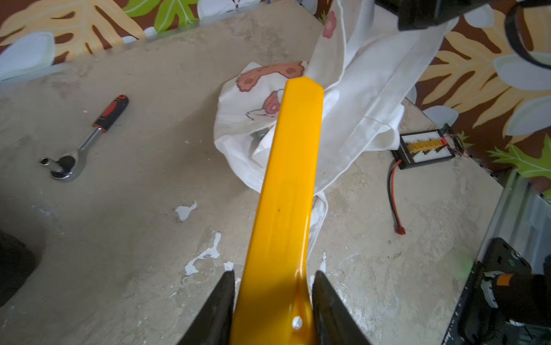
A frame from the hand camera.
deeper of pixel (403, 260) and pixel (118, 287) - pixel (403, 260)
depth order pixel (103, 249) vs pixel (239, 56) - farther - pixel (239, 56)
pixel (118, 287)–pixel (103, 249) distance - 5.0cm
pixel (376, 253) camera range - 32.6cm
